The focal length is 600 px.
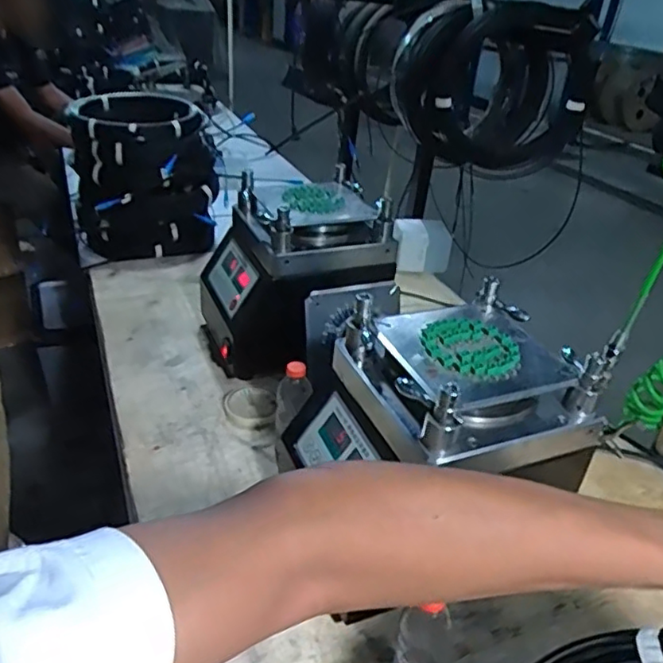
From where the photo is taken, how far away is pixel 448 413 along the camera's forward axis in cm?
53.4

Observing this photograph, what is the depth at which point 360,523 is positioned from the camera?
0.936ft

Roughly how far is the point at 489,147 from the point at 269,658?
1.240 meters

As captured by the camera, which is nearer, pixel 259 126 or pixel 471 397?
pixel 471 397

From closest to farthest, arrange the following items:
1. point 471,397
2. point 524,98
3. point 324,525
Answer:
point 324,525, point 471,397, point 524,98

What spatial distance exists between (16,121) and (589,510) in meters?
2.346

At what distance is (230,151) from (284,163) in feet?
0.791

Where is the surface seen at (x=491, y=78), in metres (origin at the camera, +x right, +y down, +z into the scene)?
(0.357, -0.565, 1.346)

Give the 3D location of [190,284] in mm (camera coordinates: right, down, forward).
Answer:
(-296, -99, 1263)

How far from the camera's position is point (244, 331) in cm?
97.4

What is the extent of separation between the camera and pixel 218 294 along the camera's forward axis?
1.031m

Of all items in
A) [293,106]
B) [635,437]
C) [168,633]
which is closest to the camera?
[168,633]

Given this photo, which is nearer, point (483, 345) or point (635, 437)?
point (483, 345)

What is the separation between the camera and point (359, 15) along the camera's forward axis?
144.0 centimetres

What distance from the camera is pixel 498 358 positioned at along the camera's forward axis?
2.037ft

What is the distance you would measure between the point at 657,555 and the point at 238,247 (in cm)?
81.3

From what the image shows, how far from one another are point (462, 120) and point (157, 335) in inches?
33.26

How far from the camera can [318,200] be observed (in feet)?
3.280

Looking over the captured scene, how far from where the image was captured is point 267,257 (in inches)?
35.70

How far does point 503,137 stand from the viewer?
1467 mm

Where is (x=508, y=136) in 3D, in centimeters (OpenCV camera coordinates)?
(43.0, -47.4, 146.5)

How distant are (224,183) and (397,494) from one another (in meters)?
1.224

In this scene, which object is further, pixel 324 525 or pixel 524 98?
pixel 524 98
